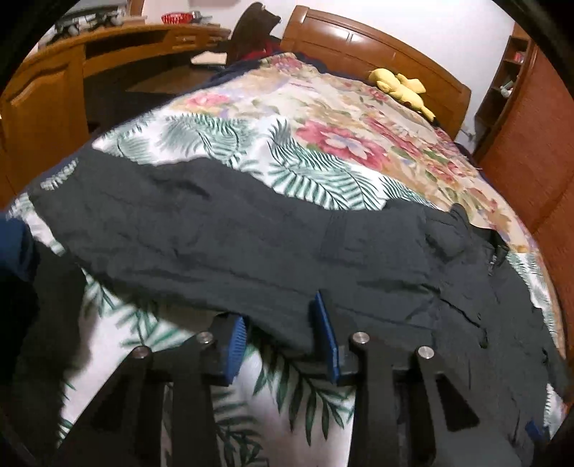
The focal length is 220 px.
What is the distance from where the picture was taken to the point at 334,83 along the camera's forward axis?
89.8 centimetres

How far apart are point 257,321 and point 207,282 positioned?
3.7 cm

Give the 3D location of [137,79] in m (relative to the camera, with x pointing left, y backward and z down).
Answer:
(0.718, -0.673, -0.775)

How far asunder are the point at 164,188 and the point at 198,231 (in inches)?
2.51

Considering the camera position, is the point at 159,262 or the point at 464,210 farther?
the point at 464,210

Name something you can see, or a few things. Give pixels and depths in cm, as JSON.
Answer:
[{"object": "floral bedspread", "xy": [323, 119], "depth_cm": 47.8}]

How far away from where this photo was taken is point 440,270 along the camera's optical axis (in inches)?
8.23

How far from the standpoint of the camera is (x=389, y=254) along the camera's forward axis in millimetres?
168

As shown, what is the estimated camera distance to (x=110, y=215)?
0.418 feet

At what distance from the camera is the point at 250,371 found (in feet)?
0.355

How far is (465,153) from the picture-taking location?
1.045 metres

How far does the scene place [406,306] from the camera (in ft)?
0.448

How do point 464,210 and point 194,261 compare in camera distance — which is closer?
point 194,261

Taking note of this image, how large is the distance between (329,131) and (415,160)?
27.1 centimetres

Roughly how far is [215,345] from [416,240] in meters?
0.198

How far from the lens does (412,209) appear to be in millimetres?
230

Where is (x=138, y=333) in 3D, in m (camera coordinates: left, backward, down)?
(0.089, -0.103, 0.057)
